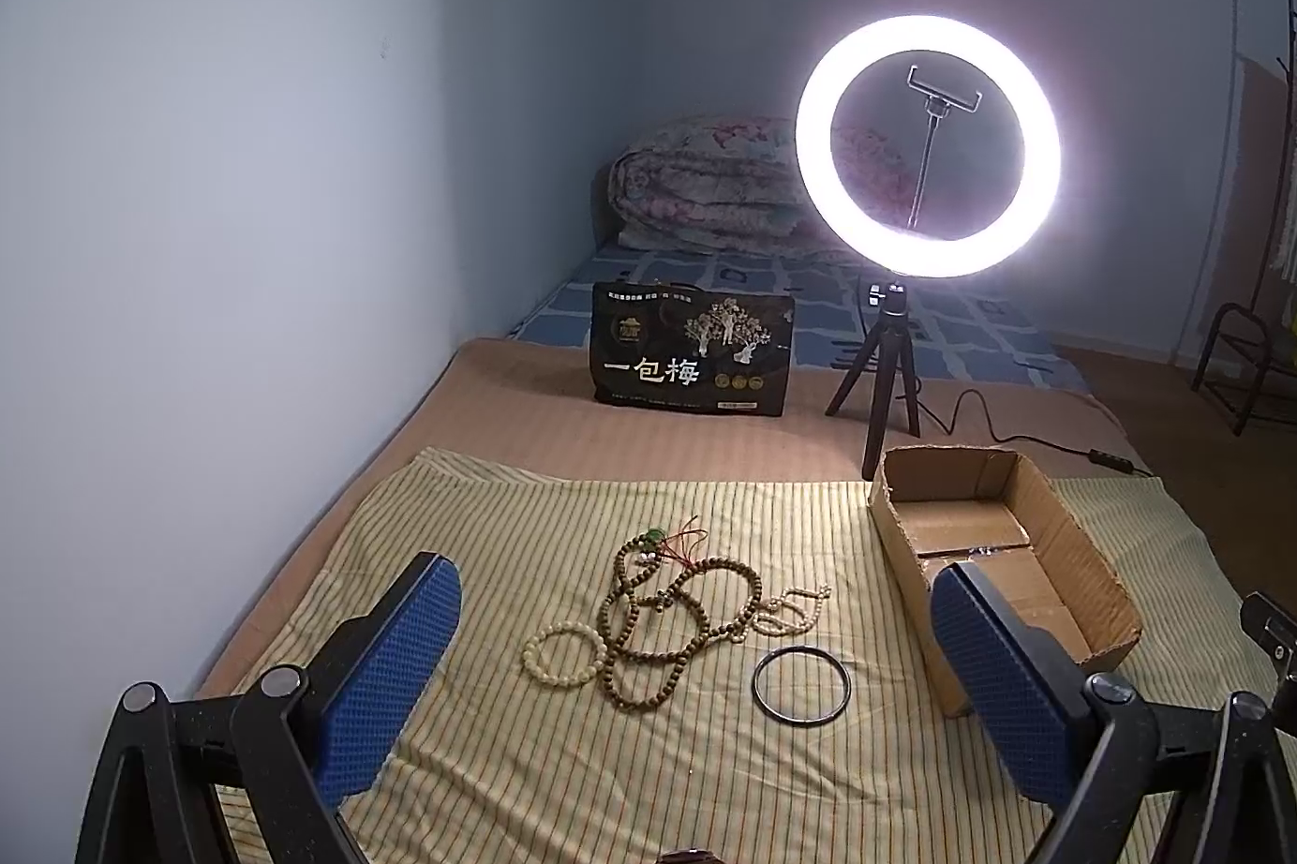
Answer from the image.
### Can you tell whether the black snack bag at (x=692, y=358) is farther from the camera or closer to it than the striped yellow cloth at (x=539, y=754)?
Farther

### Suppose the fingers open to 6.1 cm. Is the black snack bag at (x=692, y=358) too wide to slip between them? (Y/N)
Y

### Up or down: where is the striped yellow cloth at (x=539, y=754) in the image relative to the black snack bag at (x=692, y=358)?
Down

